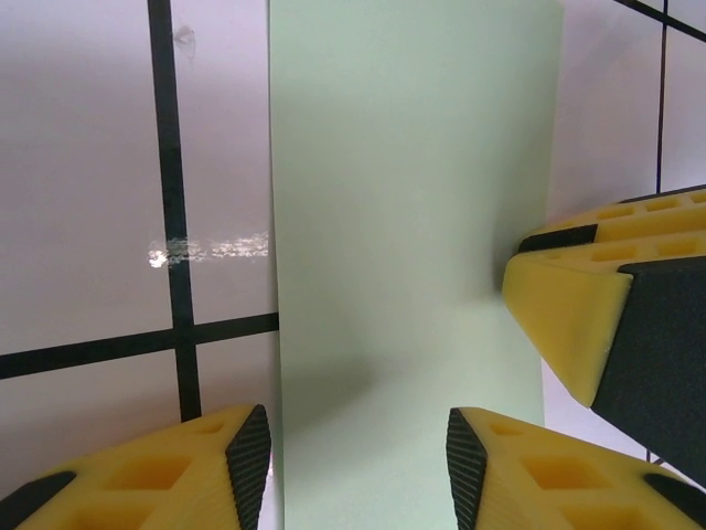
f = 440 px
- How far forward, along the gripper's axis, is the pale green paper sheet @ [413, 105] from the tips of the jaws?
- 50 millimeters
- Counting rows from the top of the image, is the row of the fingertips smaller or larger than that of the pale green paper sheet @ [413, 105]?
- larger
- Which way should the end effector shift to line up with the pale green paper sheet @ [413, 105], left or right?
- right
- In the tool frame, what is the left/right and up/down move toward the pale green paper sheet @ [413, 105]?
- right: 14 millimeters, up: 60 millimeters
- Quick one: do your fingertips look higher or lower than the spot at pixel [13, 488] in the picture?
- higher
